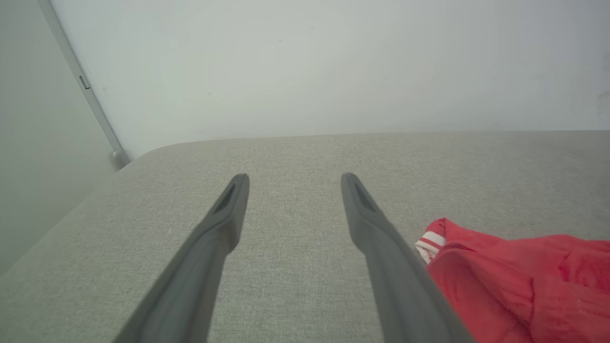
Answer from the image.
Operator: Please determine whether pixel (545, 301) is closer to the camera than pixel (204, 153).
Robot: Yep.
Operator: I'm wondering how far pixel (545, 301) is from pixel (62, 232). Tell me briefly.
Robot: Roughly 488mm in a straight line.
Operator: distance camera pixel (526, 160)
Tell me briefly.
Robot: That's 337mm.
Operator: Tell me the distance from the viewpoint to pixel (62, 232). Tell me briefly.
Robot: Roughly 292mm.
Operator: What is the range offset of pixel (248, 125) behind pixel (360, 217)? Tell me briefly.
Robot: Around 626mm deeper.
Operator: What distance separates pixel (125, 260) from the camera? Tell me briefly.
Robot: Estimated at 238mm.
